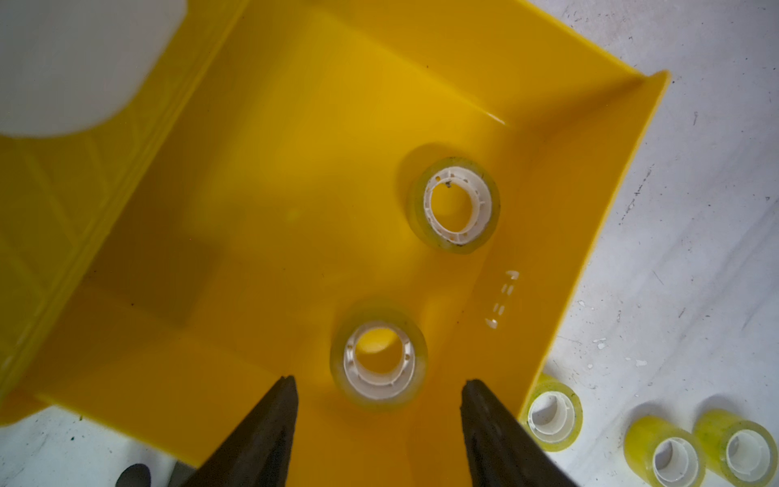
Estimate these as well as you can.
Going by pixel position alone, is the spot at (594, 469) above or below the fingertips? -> Below.
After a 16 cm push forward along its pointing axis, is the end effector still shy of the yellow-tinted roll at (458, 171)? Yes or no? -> No.
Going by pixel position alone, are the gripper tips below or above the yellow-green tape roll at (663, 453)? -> Above.
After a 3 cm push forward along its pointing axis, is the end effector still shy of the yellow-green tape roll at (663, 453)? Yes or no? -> Yes.
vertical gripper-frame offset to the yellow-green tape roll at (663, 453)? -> Down 15.7 cm.
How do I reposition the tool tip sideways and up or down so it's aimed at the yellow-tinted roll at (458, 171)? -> Right 3.8 cm, up 5.5 cm.
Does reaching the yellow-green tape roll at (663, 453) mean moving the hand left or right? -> Right.
